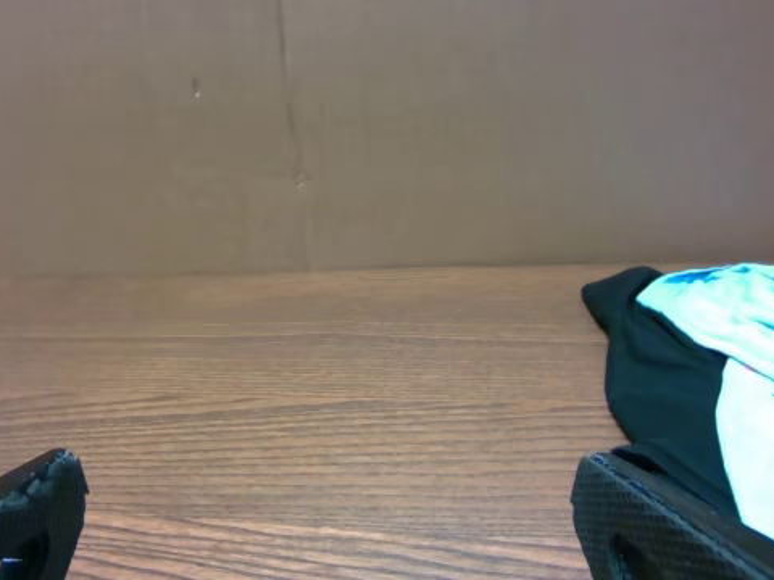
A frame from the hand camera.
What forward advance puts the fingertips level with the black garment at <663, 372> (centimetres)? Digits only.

25.3

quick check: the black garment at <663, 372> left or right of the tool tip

right

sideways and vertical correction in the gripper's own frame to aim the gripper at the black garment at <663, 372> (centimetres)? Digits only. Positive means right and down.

[24.6, 14.5]

